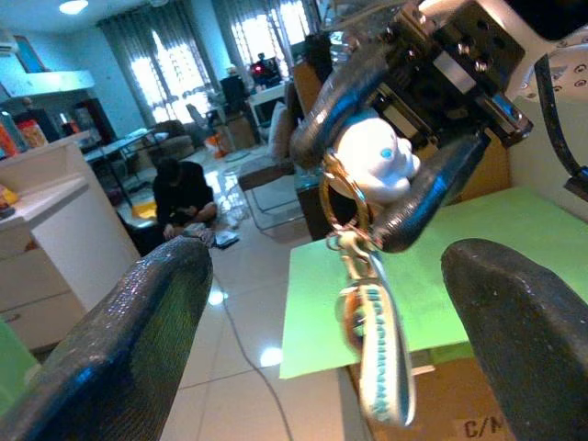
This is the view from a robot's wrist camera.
**Question:** Is the keys seen at (372,339) at a shallower depth than pixel (148,259)?
[1] Yes
[2] No
**Answer:** 2

**Question:** Is it pixel (555,311) or pixel (429,60) that's farther from the camera?
[1] pixel (429,60)
[2] pixel (555,311)
**Answer:** 1

**Question:** So which is further, pixel (535,189) or pixel (179,271)?
[1] pixel (179,271)
[2] pixel (535,189)
**Answer:** 2

**Question:** How far does the camera sit from pixel (479,359)?
[1] 0.048 m
[2] 0.027 m
[3] 0.159 m
[4] 0.088 m
**Answer:** 4

**Question:** From the camera, how far is pixel (569,305)?
[1] 0.034 m
[2] 0.065 m
**Answer:** 2

**Question:** Please give distance of the keys seen at (372,339) from pixel (148,259).
[1] 0.066 m
[2] 0.040 m
**Answer:** 1

